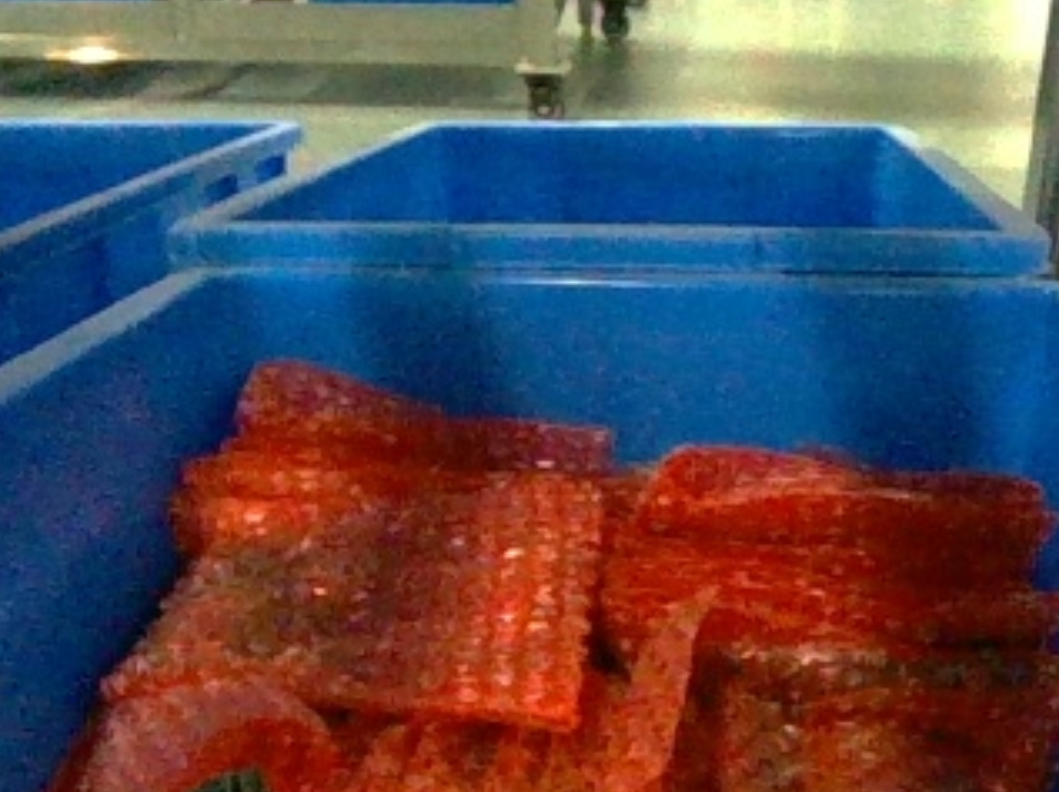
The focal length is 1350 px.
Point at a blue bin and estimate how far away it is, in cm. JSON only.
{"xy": [833, 198], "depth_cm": 95.5}
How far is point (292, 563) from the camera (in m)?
0.43
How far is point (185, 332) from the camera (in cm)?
48.3
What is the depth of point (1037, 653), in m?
0.42
